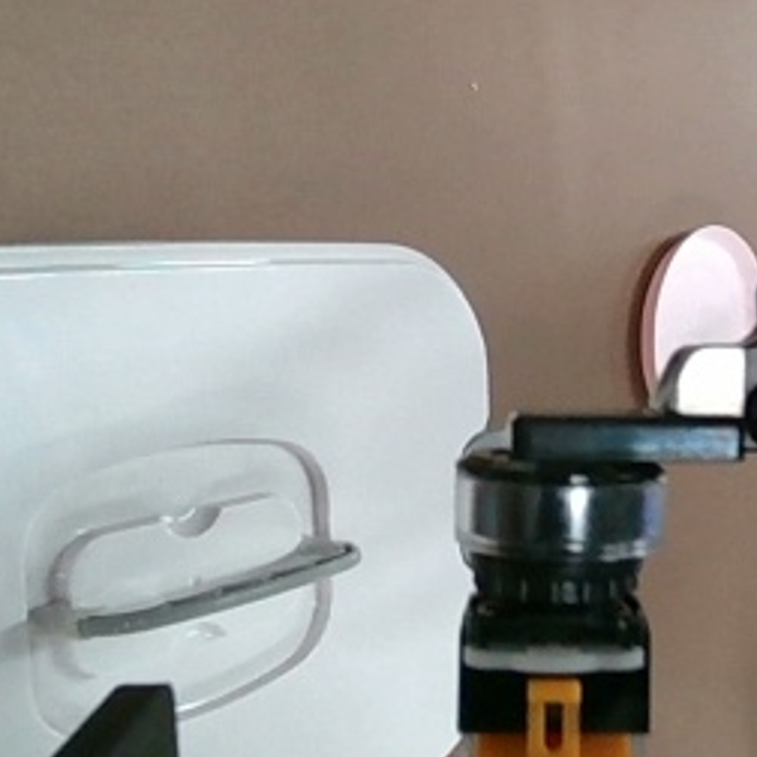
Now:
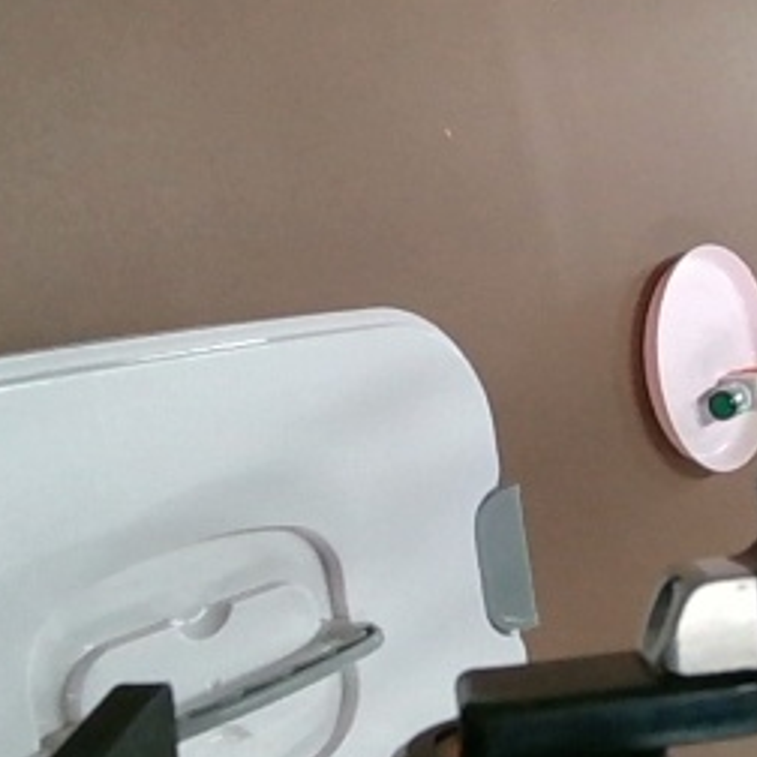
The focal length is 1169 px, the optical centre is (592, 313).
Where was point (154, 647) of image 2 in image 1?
[142, 538]
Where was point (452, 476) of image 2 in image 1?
[441, 414]
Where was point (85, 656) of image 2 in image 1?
[77, 538]
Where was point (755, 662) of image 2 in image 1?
moved
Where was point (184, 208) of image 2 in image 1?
[211, 129]
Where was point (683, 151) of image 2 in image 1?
[703, 131]
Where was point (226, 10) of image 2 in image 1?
out of view
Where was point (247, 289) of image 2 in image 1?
[264, 215]
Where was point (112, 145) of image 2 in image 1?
[149, 59]
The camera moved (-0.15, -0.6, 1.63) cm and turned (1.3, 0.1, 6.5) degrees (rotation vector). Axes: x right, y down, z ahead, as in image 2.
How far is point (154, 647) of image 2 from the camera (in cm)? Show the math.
In image 1: (142, 538)
Lens distortion: small
Corrected for the turn = (142, 538) rotated by (-1.3, -0.1, -6.5) degrees = (167, 616)
Parallax in y = 616 - 647 = -31 px
Pixels from centre = 616 - 313 = 303 px
Depth = (focal length · move down - pixels from centre · move ahead) / parallax = (1169 · (-0.6) - 303 · 1.63) / (-31) = (-701.4 - 493.89) / (-31) = -1195.29 / (-31) = 38.6 cm
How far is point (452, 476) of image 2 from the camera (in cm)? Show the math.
In image 1: (441, 414)
Lens distortion: small
Corrected for the turn = (441, 414) rotated by (-1.3, -0.1, -6.5) degrees = (453, 457)
Parallax in y = 457 - 476 = -19 px
Pixels from centre = 457 - 313 = 144 px
Depth = (focal length · move down - pixels from centre · move ahead) / parallax = (1169 · (-0.6) - 144 · 1.63) / (-19) = (-701.4 - 234.72) / (-19) = -936.12 / (-19) = 49.3 cm
